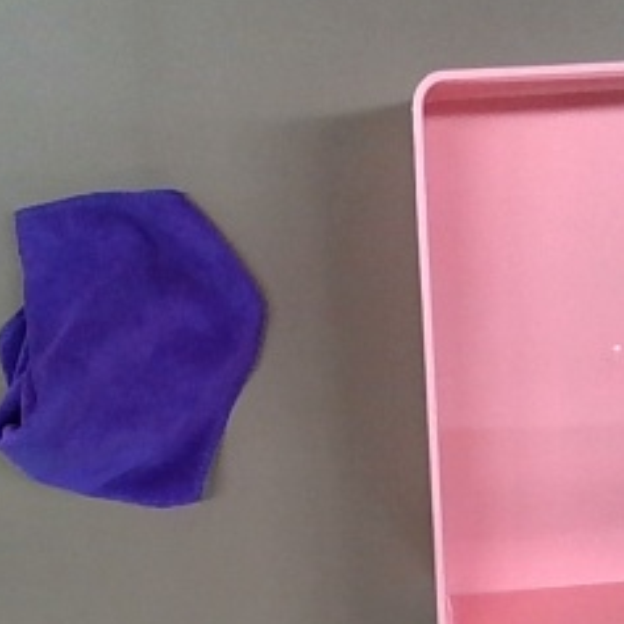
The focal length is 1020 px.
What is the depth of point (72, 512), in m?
0.615
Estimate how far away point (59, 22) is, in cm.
53.5
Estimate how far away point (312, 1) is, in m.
0.539
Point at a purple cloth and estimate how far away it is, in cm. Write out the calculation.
Location: (132, 340)
Endpoints: (104, 495), (153, 194)
Apparent span = √((153 - 104)² + (495 - 194)²) = 305 px
Real span ≈ 17.4 cm
Distance = focal length × real span / apparent span = 1020 × 17.4 / 305 = 58.2 cm
